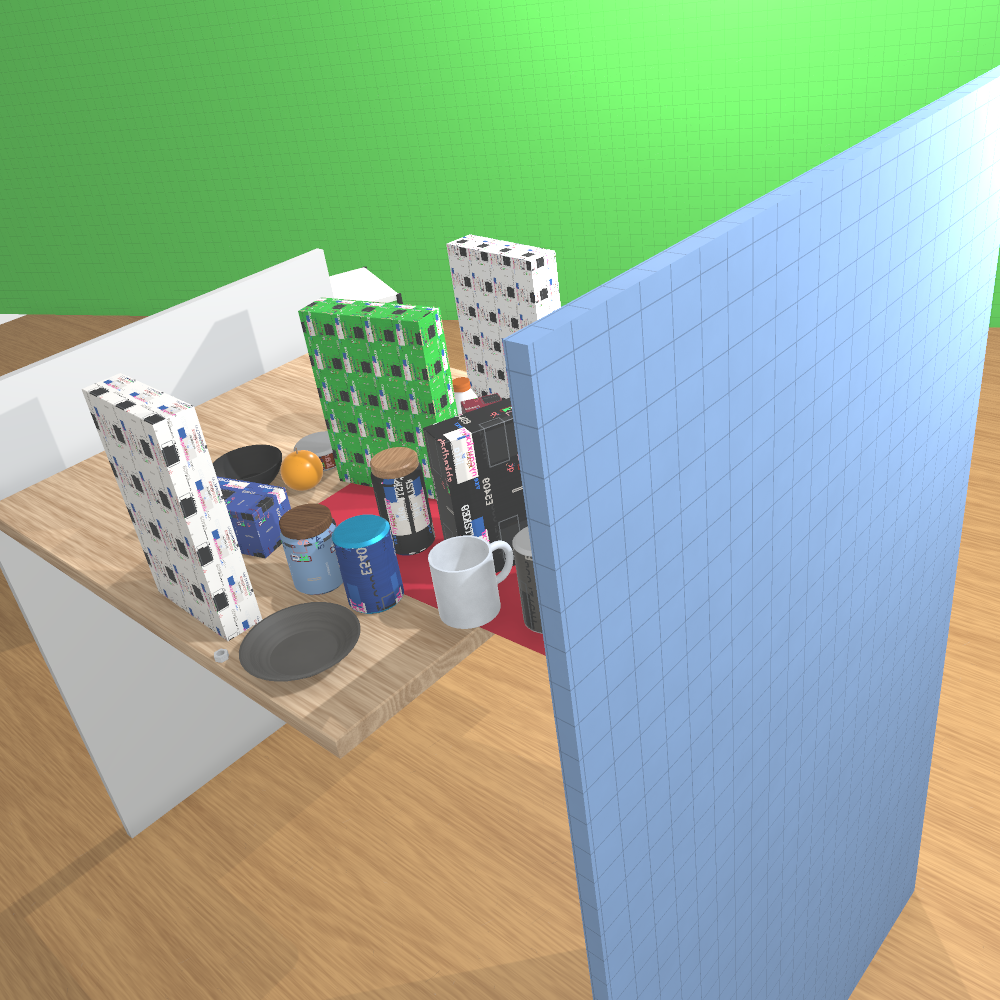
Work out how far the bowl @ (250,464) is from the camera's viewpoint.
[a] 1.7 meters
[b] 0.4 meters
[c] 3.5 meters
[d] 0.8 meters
[a]
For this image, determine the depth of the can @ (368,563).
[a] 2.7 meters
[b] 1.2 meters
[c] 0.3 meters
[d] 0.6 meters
[b]
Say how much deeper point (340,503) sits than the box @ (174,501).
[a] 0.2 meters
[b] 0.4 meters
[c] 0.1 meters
[b]
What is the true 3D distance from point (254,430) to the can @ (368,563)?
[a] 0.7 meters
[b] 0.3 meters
[a]
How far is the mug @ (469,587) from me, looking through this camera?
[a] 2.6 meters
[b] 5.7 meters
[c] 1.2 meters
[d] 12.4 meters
[c]
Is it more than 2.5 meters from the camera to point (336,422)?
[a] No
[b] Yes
[a]
